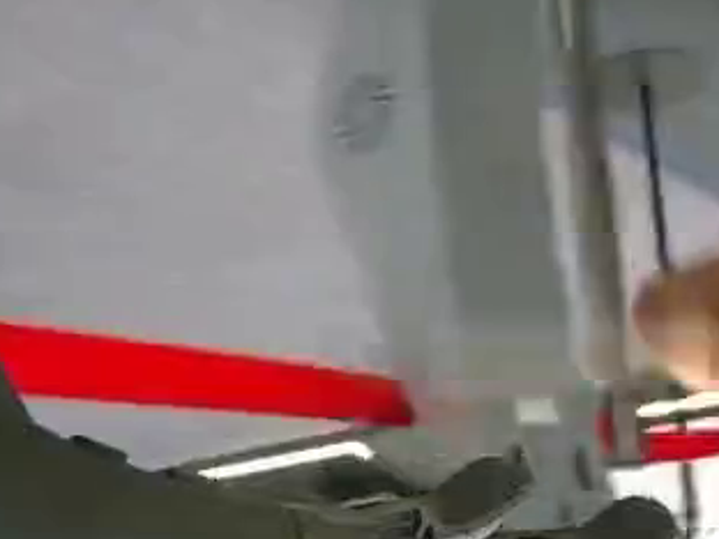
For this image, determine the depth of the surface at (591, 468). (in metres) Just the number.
1.032
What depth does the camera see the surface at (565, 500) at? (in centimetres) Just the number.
98.8
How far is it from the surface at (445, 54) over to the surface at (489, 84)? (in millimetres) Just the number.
65
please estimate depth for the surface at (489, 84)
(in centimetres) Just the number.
112.6
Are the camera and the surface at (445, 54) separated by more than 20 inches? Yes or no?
Yes
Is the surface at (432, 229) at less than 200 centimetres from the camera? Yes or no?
Yes
